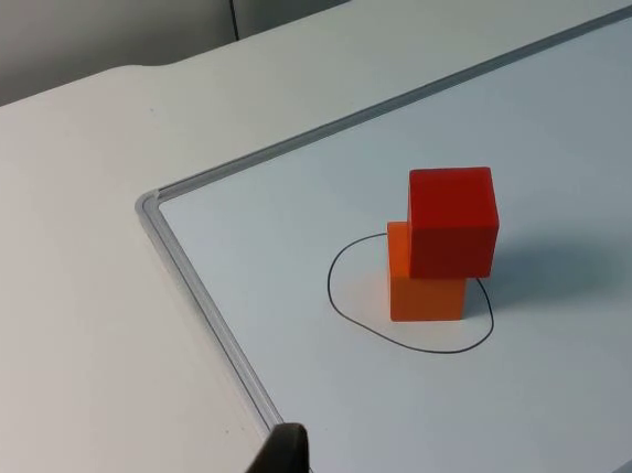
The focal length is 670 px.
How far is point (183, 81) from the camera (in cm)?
69.8
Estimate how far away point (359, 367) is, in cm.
44.5
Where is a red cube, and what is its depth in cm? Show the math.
Location: (452, 214)
Opposite edges: (453, 169), (453, 277)
Apparent size = 277 - 169 = 108 px
Actual size ~ 6.7 cm
Depth = focal length * actual size / apparent size = 670 * 6.7 / 108 = 41.6 cm
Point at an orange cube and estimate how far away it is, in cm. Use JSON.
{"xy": [418, 300], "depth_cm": 44.9}
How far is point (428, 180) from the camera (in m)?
0.414
